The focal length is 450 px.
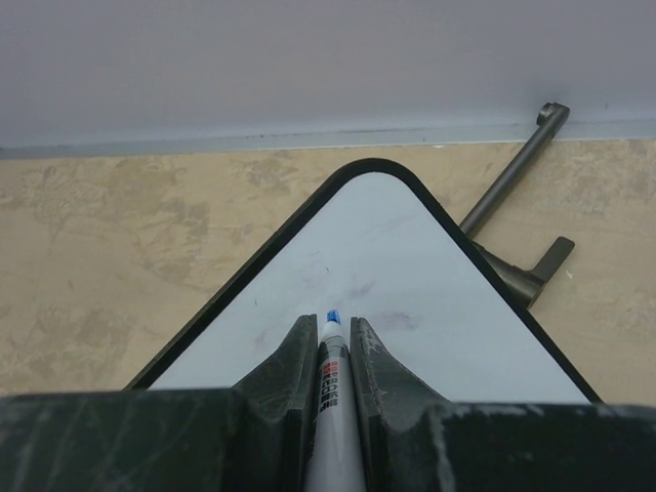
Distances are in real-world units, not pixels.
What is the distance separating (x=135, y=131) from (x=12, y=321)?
0.28 meters

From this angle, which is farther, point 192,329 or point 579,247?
point 579,247

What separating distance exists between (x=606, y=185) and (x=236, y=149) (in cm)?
40.5

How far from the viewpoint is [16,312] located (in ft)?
1.76

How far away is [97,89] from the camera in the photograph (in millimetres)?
558

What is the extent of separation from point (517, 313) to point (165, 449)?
0.596 feet

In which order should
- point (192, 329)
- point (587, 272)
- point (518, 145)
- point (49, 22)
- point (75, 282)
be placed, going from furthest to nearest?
point (75, 282), point (49, 22), point (518, 145), point (587, 272), point (192, 329)

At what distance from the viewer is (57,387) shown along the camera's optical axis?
18.50 inches

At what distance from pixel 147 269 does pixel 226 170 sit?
0.15m

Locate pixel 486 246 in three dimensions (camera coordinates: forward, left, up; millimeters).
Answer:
(400, -144, -1)

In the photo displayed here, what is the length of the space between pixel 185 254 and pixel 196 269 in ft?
0.09

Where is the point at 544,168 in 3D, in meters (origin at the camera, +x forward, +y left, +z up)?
(0.420, -0.208, 0.074)

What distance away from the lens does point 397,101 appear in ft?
1.56

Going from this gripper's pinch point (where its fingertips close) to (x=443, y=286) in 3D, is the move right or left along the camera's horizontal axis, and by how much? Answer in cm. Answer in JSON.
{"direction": "right", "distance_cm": 4.6}

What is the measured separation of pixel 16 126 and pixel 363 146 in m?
0.53

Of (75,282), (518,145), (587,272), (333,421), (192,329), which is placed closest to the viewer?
(333,421)

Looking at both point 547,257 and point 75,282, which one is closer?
point 547,257

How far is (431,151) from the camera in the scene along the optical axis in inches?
18.52

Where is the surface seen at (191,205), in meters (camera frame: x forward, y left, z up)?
(0.533, 0.162, 0.048)

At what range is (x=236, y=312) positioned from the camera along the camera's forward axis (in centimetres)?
17.6

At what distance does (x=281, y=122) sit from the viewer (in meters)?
0.54

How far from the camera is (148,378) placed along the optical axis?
0.17 meters

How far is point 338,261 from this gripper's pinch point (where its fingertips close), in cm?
4.0

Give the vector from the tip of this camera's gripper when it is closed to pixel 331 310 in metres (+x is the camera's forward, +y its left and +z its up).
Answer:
(0.034, 0.002, 0.002)

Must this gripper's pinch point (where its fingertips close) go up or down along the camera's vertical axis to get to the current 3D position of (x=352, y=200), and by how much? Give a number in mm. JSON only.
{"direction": "up", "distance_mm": 46}

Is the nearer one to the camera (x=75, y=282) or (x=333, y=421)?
(x=333, y=421)

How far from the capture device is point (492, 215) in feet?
1.35
